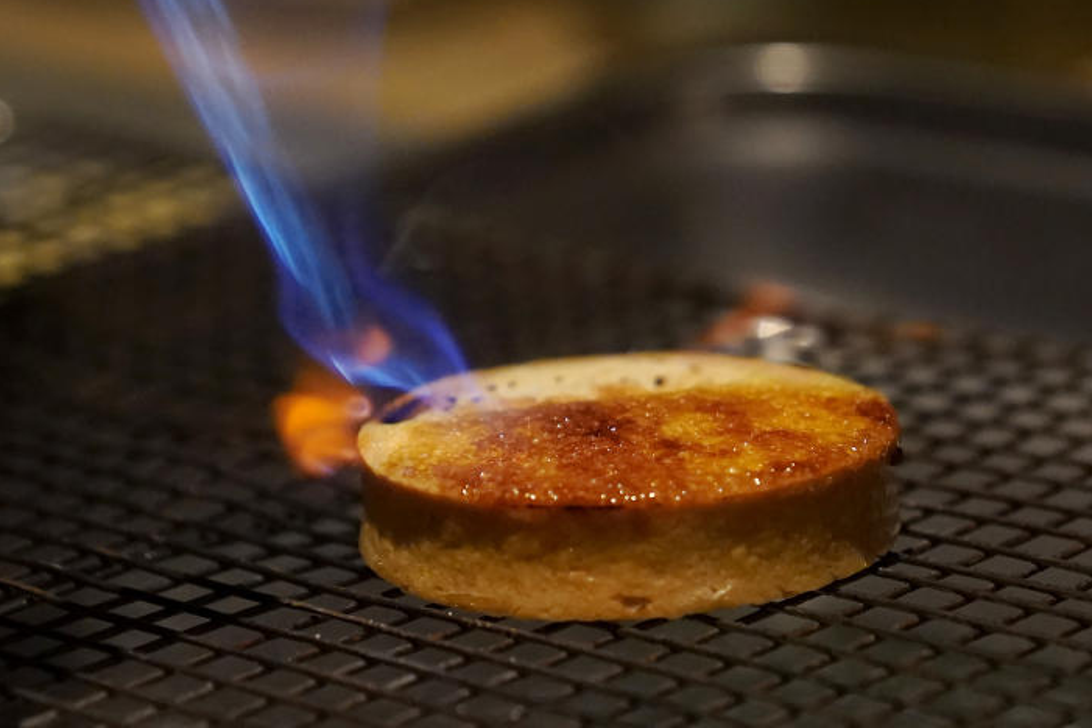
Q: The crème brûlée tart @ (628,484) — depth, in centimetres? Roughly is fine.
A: 44 centimetres
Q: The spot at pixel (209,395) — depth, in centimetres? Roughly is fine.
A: 53 centimetres
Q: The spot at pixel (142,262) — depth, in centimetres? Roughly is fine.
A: 58 centimetres
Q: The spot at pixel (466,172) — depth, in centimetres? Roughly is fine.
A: 62 centimetres
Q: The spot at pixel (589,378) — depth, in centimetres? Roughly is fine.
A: 48 centimetres
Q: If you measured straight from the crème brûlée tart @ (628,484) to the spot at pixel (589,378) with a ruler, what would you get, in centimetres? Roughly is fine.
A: 5 centimetres
